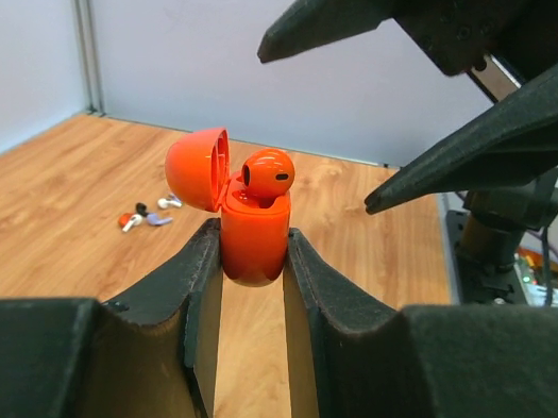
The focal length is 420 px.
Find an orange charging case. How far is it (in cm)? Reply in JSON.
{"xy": [254, 227], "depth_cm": 11.4}
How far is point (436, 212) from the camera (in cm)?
61.8
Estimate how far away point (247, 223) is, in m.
0.114
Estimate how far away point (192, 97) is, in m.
0.883
